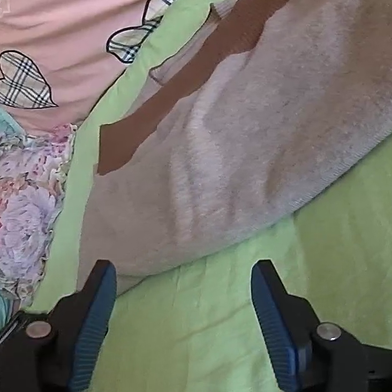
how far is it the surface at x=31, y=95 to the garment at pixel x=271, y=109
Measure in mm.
658mm
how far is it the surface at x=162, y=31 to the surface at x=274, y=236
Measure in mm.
434mm
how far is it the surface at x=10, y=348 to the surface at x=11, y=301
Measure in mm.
759mm
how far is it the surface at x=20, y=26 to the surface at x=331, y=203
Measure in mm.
651mm
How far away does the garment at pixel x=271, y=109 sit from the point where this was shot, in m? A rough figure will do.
0.24m
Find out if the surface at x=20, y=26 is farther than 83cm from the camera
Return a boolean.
false
